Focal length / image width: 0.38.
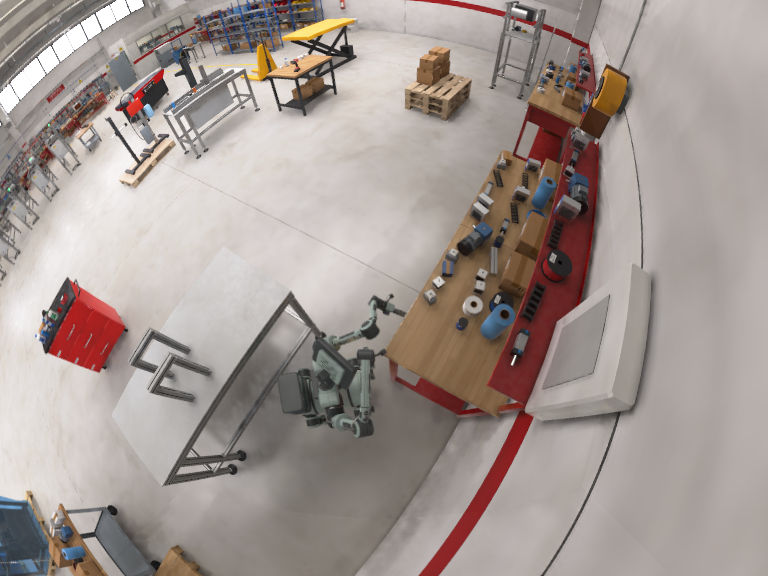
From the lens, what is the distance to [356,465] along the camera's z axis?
224.9cm

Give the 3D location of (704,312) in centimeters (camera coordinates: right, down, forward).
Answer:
(69.4, 5.3, 35.7)

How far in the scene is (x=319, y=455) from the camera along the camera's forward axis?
2290 mm

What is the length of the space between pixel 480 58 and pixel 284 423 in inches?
353.28

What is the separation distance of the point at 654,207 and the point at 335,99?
5.62 m

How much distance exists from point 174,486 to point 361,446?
7.153 ft

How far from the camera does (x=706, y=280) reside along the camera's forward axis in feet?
1.23

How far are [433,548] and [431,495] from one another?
70.9 centimetres

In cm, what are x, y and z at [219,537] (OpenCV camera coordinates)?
(-164.9, 250.1, 184.2)

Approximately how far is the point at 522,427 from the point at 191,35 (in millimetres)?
19800

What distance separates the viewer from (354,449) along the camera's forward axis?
2.31 m

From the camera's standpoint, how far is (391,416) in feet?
8.01

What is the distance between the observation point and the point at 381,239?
326.6cm

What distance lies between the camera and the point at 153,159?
4.27 meters

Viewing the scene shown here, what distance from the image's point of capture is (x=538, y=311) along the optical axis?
114.2cm

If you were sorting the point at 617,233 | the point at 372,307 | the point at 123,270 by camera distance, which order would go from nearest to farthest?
the point at 617,233, the point at 372,307, the point at 123,270

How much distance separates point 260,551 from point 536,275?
127.78 inches

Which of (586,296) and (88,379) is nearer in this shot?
(586,296)

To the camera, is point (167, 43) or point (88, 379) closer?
point (88, 379)

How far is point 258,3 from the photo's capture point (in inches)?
290.29

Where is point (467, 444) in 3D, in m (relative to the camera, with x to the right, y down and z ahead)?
(0.563, 1.055, 1.729)

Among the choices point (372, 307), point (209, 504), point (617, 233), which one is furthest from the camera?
point (209, 504)

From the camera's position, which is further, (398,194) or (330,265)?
(398,194)
